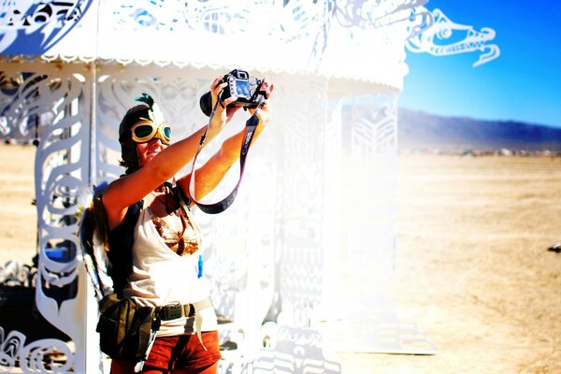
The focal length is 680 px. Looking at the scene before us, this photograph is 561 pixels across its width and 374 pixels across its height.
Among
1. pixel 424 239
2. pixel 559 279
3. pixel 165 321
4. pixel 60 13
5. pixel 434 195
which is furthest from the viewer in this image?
pixel 434 195

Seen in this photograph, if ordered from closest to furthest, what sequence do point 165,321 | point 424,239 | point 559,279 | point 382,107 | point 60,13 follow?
point 165,321 → point 60,13 → point 382,107 → point 559,279 → point 424,239

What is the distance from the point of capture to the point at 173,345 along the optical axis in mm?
3043

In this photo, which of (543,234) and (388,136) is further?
(543,234)

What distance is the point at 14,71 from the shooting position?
227 inches

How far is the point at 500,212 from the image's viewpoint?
23.3 metres

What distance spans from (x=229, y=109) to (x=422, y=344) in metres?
5.86

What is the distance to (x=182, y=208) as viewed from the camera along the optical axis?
10.4ft

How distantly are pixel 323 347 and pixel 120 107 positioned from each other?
280 cm

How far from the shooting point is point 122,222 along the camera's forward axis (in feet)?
9.93

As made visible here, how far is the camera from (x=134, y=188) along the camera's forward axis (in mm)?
2834

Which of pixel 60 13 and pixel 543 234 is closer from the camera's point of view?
pixel 60 13

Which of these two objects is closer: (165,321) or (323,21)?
(165,321)

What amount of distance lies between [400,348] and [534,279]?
529 cm

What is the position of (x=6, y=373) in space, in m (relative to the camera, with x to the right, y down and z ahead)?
(-2.42, 1.65, 6.00)

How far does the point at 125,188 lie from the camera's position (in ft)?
9.39

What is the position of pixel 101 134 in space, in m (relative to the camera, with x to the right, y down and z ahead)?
(-1.54, -0.45, 5.83)

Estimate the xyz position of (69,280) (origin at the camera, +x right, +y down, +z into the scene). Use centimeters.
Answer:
(-177, 78, 570)

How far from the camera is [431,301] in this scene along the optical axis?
10.3 meters

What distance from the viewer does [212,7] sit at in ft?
18.8

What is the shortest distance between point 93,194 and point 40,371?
3.41m

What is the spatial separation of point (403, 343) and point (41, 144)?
467 cm

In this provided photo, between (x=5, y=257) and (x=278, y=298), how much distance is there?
25.9 ft
